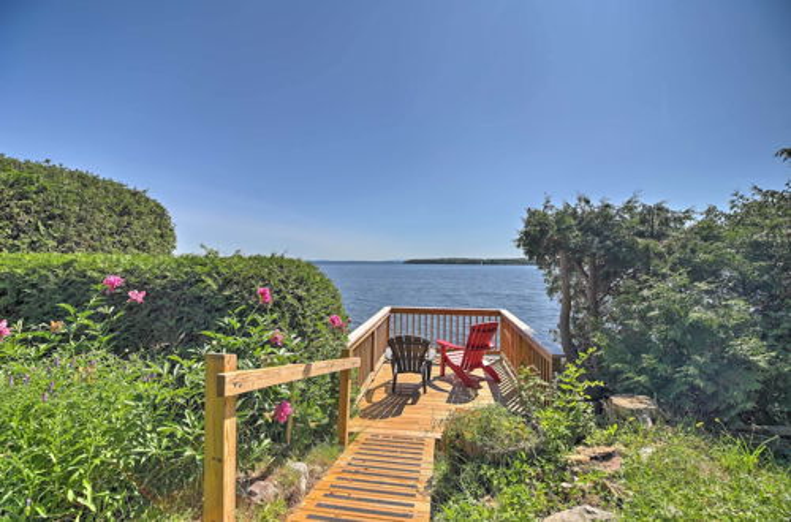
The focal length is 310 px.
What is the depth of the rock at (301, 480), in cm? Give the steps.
Opposite edges: (289, 460), (305, 493)
Actual span ≈ 27.9 cm
Span in pixels = sqrt((305 - 289)^2 + (493 - 460)^2) = 37 px
Distance = focal length * actual span / span in pixels = 310 * 27.9 / 37 = 233.8 cm
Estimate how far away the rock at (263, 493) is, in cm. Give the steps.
Opposite edges: (247, 492), (279, 492)
Actual span ≈ 21.2 cm
Span in pixels = 279 - 247 = 32 px
Distance = focal length * actual span / span in pixels = 310 * 21.2 / 32 = 205.4 cm
